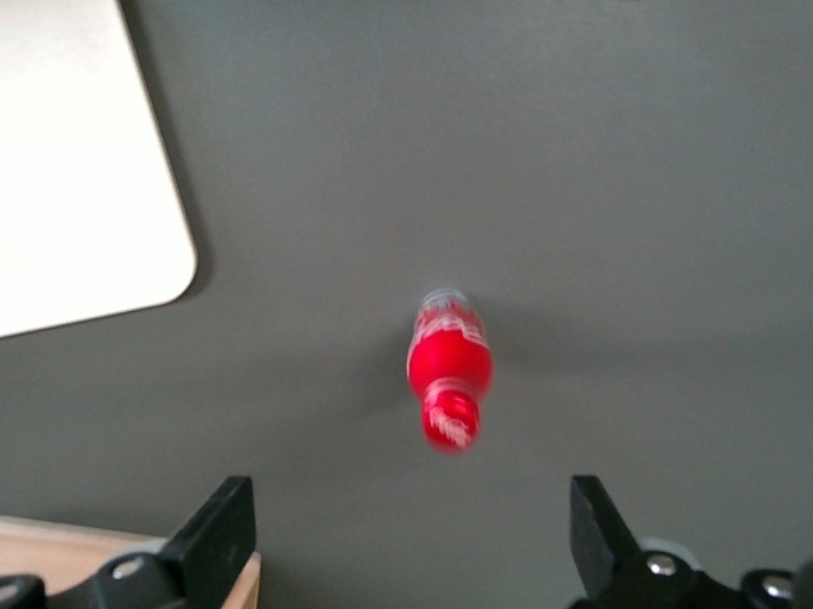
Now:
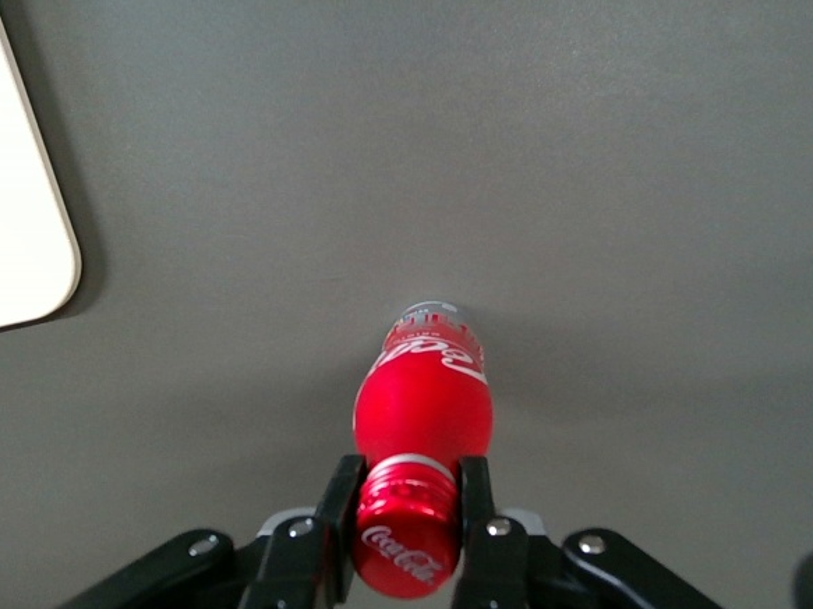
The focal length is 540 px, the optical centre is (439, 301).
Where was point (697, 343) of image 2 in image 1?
[636, 325]
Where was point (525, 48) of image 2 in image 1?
[517, 115]
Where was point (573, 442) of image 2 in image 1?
[547, 394]
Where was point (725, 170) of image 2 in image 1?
[657, 203]
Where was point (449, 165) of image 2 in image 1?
[462, 197]
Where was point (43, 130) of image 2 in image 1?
[173, 168]
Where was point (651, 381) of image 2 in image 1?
[603, 351]
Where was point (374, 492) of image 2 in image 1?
[432, 402]
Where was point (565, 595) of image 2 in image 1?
on the gripper
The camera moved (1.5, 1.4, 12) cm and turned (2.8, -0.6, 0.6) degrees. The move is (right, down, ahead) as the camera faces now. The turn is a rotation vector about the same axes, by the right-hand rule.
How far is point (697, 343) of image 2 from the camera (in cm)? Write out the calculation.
Same point in image 1: (636, 325)
Lens distortion: small
With the camera's turn undone = (636, 325) rotated by (-2.8, 0.6, -0.6) degrees = (643, 350)
Disparity in x = 643 - 697 = -54 px
Pixels from centre = 643 - 439 = 204 px
Depth = (focal length * move right - pixels from centre * move ahead) / disparity = (540 * 1.5 - 204 * 12) / (-54) = (810 - 2448) / (-54) = -1638 / (-54) = 30.3 cm
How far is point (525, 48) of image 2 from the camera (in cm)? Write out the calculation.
Same point in image 1: (517, 115)
Lens distortion: small
With the camera's turn undone = (517, 115) rotated by (-2.8, 0.6, -0.6) degrees = (520, 143)
Disparity in y = 143 - 48 = 95 px
Pixels from centre = 143 - 301 = -158 px
Depth = (focal length * move down - pixels from centre * move ahead) / disparity = (540 * 1.4 - (-158) * 12) / 95 = (756 - (-1896)) / 95 = 2652 / 95 = 27.9 cm
